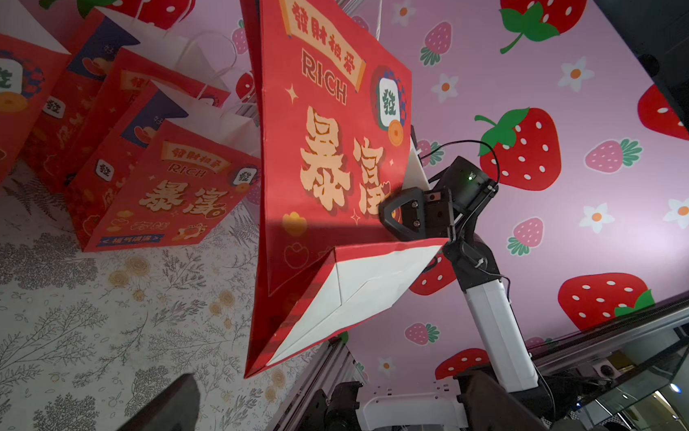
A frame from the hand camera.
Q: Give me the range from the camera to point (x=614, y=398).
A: Its depth is about 49cm.
